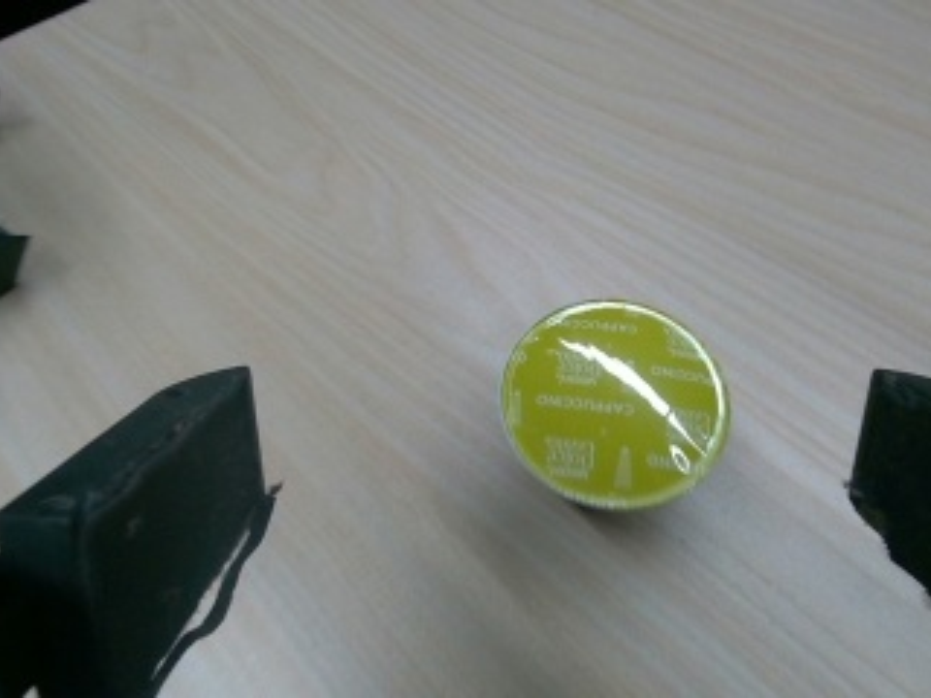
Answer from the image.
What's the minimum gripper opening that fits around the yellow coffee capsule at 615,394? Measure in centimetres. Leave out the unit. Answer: 4.9
